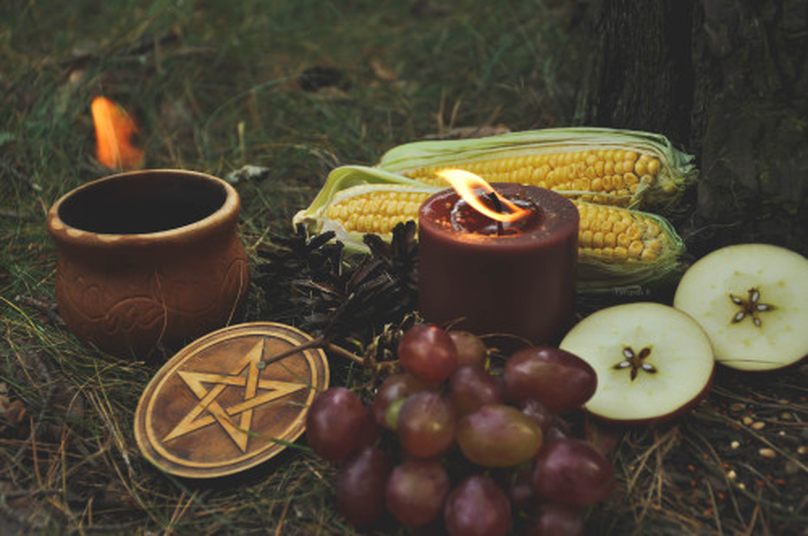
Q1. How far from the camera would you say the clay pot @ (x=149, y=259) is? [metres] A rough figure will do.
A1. 0.48 m

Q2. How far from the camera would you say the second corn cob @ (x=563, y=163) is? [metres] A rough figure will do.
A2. 0.56 m

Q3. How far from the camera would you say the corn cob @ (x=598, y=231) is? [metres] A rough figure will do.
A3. 0.52 m

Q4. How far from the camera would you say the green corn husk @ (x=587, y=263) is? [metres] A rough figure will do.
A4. 0.53 m

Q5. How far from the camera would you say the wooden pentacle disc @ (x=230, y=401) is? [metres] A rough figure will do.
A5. 0.47 m

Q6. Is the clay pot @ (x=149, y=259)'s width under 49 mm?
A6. No

